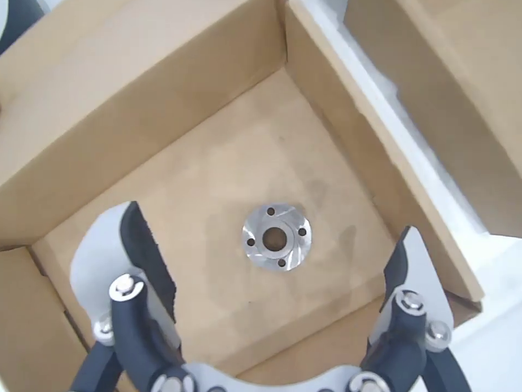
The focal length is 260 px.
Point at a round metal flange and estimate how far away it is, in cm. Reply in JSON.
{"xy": [275, 232], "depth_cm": 19.8}
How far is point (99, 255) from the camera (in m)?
0.078
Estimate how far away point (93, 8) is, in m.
0.292
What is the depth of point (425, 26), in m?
0.138
